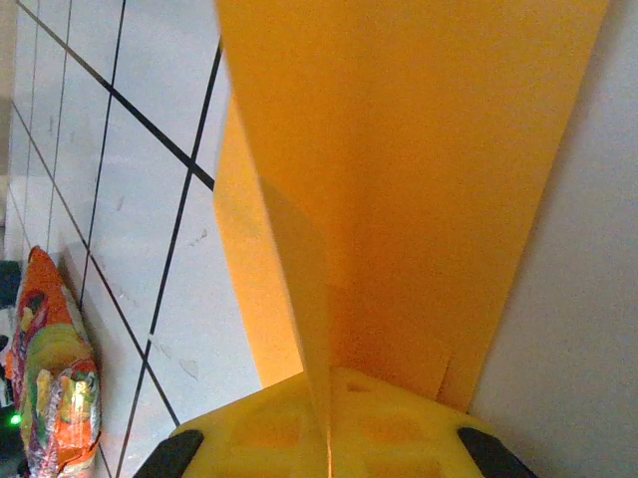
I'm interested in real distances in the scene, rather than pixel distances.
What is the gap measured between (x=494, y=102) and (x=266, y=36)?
2.80 inches

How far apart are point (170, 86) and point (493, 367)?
0.504 feet

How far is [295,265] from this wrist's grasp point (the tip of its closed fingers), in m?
0.03

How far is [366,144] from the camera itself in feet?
0.29

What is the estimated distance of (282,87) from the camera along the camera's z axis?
0.349ft

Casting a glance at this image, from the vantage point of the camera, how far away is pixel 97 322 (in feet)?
0.78

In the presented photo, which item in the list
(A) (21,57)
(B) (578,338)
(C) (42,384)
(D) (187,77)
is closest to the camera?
(B) (578,338)

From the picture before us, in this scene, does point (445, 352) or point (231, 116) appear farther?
point (231, 116)

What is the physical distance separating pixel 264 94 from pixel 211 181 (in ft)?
0.13

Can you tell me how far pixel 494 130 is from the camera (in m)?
0.07

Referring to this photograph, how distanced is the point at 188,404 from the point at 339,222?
110mm

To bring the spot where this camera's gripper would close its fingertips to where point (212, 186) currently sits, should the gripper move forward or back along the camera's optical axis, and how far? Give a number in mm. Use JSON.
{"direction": "forward", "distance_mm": 45}

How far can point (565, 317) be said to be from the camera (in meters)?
0.06

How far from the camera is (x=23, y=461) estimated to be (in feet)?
1.14

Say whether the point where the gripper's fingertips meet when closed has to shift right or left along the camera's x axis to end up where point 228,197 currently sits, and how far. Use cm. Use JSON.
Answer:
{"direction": "left", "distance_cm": 3.2}

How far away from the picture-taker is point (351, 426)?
64 mm

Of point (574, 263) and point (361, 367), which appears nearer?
point (574, 263)

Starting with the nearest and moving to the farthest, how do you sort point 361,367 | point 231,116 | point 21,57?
point 361,367, point 231,116, point 21,57

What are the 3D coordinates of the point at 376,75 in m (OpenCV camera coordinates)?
(0.012, -0.036, 0.084)

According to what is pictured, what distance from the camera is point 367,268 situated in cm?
8.9

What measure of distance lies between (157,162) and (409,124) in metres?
0.13

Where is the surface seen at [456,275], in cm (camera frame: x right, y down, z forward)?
(2.6, 0.6, 7.5)

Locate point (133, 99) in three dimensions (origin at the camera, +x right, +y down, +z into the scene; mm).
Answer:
(-89, -69, 187)

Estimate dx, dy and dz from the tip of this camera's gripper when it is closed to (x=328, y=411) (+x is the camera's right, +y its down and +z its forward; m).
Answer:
(0.000, -0.005, -0.025)

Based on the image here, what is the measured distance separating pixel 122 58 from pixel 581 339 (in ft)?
0.73

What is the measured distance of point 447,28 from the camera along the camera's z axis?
0.240 ft

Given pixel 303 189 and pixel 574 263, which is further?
pixel 303 189
